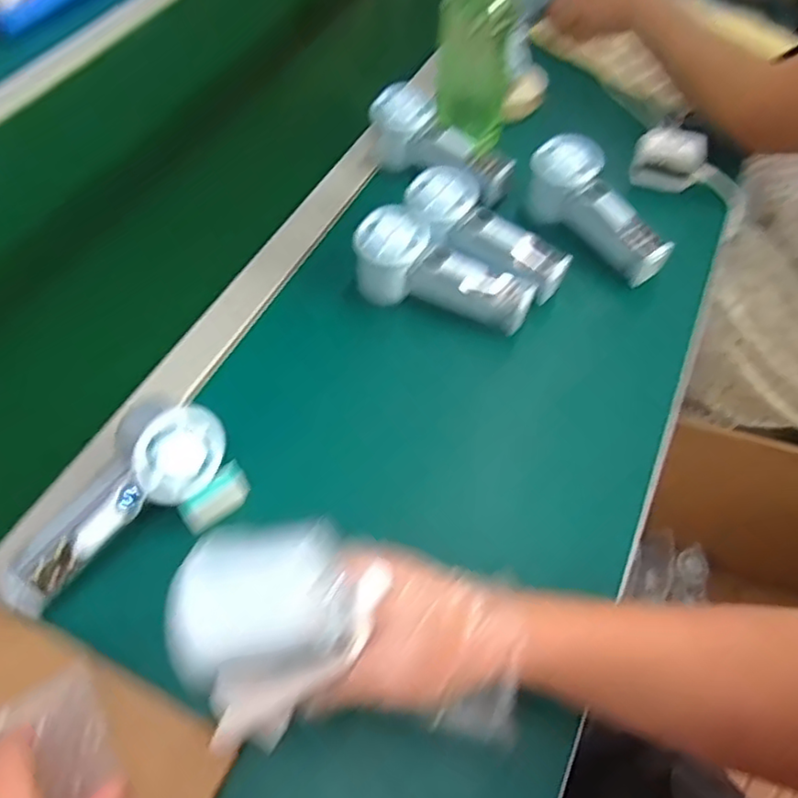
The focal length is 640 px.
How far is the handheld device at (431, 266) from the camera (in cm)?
55.4
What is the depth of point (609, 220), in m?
0.578
